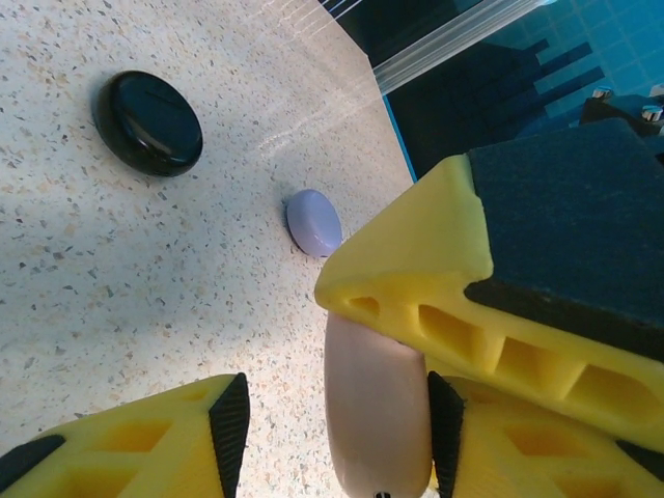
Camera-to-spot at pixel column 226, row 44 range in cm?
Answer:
The spot at pixel column 226, row 44 appears at a camera distance of 29.3 centimetres.
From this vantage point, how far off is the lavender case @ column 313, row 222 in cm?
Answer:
The camera sees the lavender case @ column 313, row 222 at a depth of 26.6 centimetres.
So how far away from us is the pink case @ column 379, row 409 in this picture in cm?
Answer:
The pink case @ column 379, row 409 lies at roughly 6.8 centimetres from the camera.
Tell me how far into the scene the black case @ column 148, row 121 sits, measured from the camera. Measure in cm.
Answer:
The black case @ column 148, row 121 sits 17.1 centimetres from the camera.
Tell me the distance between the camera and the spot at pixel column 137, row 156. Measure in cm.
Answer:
From the viewpoint of this photo, the spot at pixel column 137, row 156 is 16.9 centimetres away.
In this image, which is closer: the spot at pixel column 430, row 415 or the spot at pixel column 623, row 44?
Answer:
In the comparison between the spot at pixel column 430, row 415 and the spot at pixel column 623, row 44, the closer to the camera is the spot at pixel column 430, row 415.
